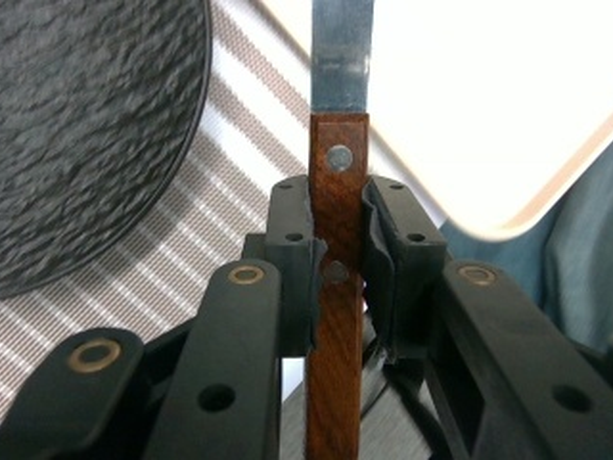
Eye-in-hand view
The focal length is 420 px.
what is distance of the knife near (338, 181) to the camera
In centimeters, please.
It's 10.0cm away.
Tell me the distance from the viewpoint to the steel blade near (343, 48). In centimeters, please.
About 9.1cm.
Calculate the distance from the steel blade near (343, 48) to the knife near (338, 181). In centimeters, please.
Roughly 2.9cm.
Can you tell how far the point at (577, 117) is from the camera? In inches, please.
Maybe 8.7in.
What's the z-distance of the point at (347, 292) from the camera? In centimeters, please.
10.4cm, roughly.
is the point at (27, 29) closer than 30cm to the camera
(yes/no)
Yes
